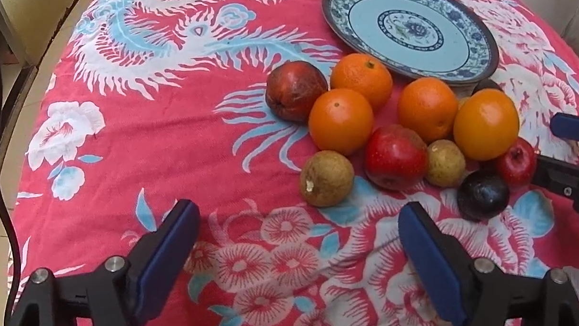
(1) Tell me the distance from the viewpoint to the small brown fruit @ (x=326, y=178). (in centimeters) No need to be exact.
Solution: 12 centimeters
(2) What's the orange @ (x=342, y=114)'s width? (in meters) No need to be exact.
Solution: 0.03 meters
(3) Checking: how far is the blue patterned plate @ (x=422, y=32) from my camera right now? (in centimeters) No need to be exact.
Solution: 21 centimeters
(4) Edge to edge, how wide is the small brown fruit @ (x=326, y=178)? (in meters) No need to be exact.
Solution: 0.02 meters
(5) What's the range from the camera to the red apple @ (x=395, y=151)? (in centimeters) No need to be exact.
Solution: 12 centimeters
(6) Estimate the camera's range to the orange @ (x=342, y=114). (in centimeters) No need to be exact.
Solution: 12 centimeters
